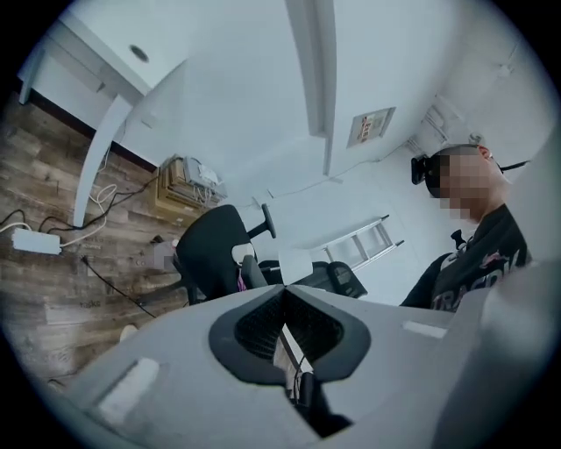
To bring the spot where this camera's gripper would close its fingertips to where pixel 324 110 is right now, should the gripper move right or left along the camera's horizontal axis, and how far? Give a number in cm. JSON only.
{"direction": "right", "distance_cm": 33.3}

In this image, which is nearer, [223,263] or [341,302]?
[341,302]

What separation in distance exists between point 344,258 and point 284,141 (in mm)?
1388

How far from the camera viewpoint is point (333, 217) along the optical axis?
1.59m

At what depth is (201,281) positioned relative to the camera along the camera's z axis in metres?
0.38

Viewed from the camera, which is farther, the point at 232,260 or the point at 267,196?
the point at 267,196

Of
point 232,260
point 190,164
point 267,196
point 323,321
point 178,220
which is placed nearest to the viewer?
point 323,321

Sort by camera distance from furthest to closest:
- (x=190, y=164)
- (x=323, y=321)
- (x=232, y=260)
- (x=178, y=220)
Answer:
(x=178, y=220) > (x=190, y=164) > (x=232, y=260) > (x=323, y=321)

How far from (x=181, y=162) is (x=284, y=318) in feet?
3.43

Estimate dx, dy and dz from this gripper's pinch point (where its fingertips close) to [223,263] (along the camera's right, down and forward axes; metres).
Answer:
(-0.249, 0.126, 0.393)

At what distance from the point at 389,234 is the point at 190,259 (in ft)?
6.45

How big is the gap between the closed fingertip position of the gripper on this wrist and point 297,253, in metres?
0.60

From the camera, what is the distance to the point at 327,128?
39.31 inches

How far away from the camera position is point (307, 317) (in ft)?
0.26

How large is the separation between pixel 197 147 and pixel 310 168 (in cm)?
116.8

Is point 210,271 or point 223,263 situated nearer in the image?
point 210,271

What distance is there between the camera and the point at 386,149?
1468 millimetres

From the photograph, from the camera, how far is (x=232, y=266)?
561 millimetres

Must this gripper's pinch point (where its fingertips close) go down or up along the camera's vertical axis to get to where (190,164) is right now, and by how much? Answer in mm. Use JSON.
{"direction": "up", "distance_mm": 435}

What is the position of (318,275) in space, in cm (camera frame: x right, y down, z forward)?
(26.0, 39.8, 88.4)

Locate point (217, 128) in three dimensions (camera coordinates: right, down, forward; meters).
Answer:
(-0.434, -0.619, 0.742)

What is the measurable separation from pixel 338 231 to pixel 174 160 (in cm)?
172.9

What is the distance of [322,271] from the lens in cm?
89.8

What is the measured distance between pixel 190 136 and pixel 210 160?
25.8cm

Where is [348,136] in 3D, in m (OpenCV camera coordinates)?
(0.628, -0.793, 1.061)

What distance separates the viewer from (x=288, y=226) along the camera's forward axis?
167.4 cm

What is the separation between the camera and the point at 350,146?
1246mm
